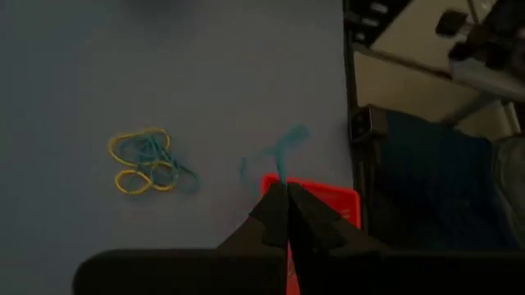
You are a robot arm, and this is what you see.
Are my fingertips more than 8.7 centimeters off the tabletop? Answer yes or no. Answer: Yes.
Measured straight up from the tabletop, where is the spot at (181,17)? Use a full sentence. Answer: Measured up from the tabletop, the spot at (181,17) is at 0.0 centimeters.
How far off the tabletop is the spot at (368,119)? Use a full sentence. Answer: Relative to the tabletop, the height of the spot at (368,119) is 4.5 centimeters.
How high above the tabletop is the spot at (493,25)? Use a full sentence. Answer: Relative to the tabletop, the height of the spot at (493,25) is 7.2 centimeters.
